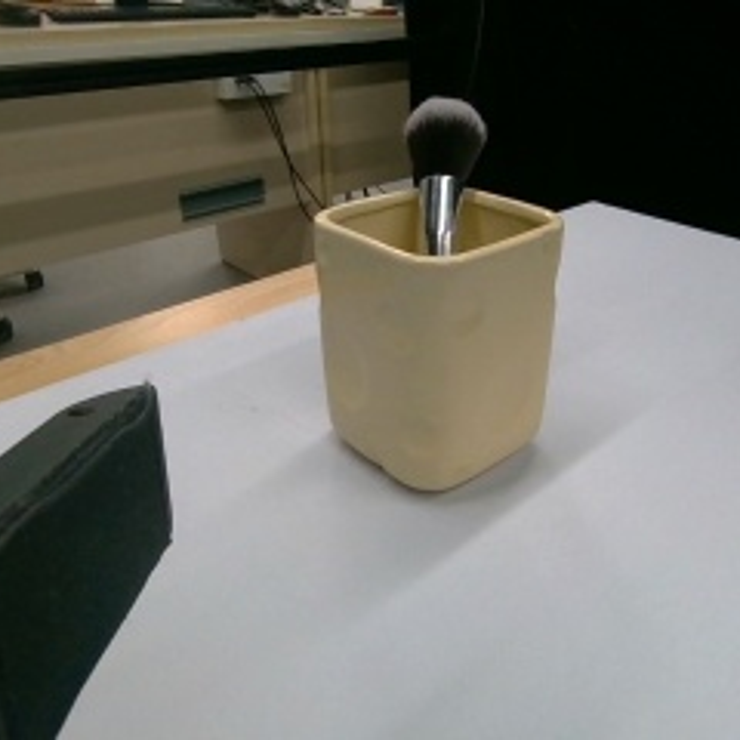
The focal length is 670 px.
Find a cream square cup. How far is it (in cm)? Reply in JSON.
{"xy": [436, 322], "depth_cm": 23.9}
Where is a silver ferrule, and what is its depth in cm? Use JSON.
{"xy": [442, 189], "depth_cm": 28.9}
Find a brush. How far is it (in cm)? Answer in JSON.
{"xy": [445, 131], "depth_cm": 28.6}
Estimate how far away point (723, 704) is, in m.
0.204
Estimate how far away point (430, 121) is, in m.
0.286
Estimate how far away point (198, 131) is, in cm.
142.9
